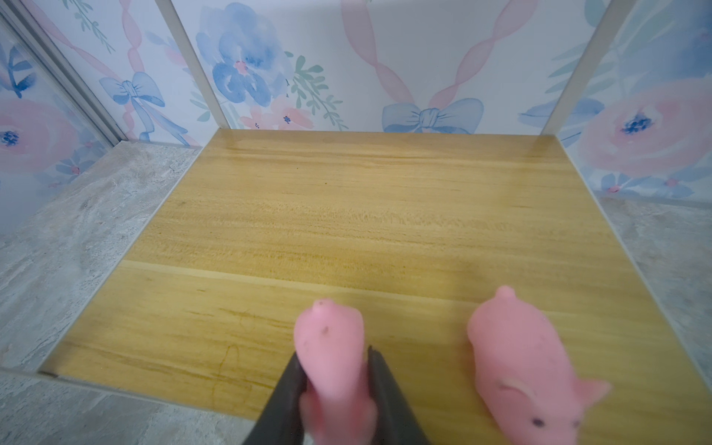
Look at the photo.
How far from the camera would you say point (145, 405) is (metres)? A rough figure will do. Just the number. 0.25
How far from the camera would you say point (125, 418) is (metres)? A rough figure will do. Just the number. 0.25
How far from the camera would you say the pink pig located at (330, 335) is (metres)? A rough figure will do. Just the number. 0.08
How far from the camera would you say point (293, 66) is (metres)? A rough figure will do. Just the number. 0.38
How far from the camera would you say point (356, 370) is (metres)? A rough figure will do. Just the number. 0.08
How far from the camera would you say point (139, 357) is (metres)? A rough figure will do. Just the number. 0.12
